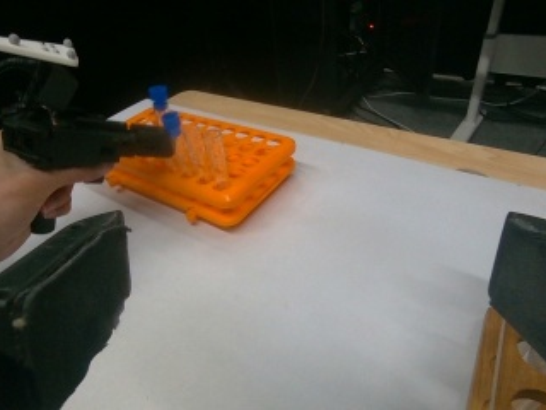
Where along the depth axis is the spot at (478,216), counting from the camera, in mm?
350mm.

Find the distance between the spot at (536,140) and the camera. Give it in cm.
151.1cm.

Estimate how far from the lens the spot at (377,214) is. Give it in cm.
36.9cm.

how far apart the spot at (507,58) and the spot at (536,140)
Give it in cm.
35.5cm.

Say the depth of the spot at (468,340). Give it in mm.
258mm.

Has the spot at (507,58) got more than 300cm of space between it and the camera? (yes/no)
No.

